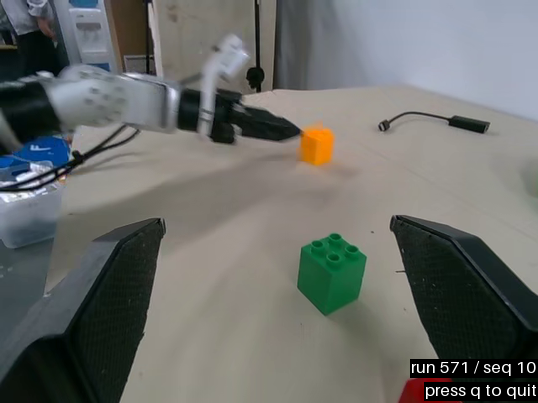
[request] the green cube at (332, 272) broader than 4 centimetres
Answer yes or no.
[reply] Yes.
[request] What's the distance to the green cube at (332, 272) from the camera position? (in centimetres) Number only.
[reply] 20.4
